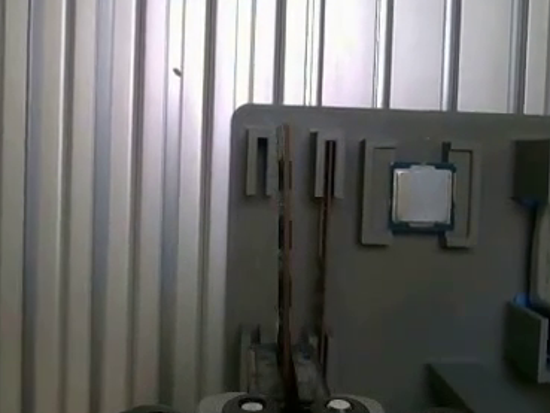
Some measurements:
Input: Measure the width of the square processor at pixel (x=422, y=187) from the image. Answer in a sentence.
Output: The physical width of the square processor at pixel (x=422, y=187) comes out to 3 cm.
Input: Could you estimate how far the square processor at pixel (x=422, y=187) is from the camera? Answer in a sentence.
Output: As far as I can tell, the square processor at pixel (x=422, y=187) is 32 cm from the camera.
